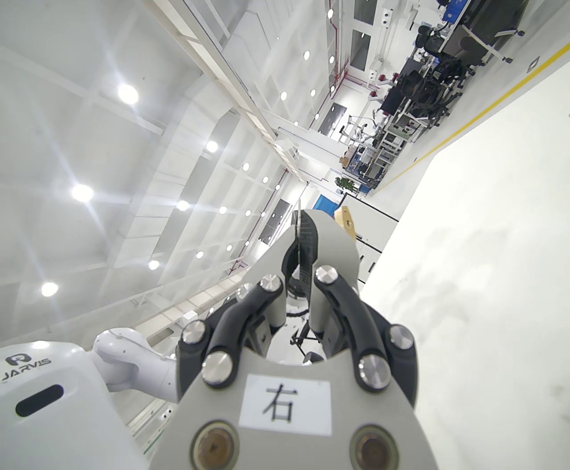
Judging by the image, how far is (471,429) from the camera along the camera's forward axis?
155 mm

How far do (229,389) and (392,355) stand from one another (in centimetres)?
5.8

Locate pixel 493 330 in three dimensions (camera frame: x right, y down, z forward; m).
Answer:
(0.192, 0.102, 0.188)

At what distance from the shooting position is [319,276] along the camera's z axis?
0.10 meters

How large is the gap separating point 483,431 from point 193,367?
231 millimetres

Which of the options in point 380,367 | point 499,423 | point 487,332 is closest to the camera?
point 380,367

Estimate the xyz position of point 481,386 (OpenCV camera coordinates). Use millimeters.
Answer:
(168, 144, 170)

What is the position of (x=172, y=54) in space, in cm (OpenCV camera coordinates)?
(-185.2, -263.8, 310.6)

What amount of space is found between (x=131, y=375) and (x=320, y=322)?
677 millimetres

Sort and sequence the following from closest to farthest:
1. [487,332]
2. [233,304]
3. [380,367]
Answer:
[380,367] < [233,304] < [487,332]

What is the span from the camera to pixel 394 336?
0.262 feet

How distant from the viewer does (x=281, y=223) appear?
7587 millimetres

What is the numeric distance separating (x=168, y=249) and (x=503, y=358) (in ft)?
18.18

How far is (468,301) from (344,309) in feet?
0.80

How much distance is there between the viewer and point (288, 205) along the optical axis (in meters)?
7.59

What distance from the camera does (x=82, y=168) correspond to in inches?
102.83

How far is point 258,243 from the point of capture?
7.69 metres

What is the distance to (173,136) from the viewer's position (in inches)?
137.70

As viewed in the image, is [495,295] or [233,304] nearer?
[233,304]

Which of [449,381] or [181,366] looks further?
[449,381]

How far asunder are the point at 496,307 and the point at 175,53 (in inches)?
176.94

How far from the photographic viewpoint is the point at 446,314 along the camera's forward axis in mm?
262

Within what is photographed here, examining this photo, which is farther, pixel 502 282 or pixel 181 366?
pixel 502 282
